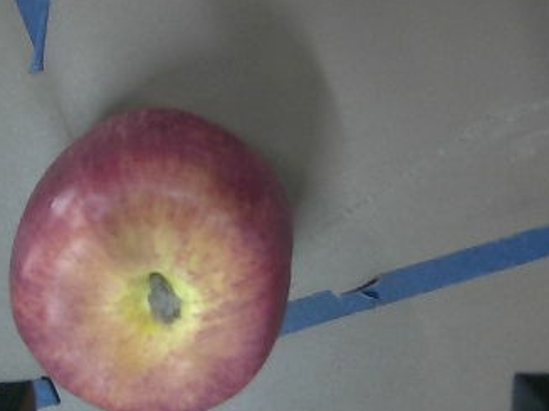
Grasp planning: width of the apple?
Around 0.070 metres
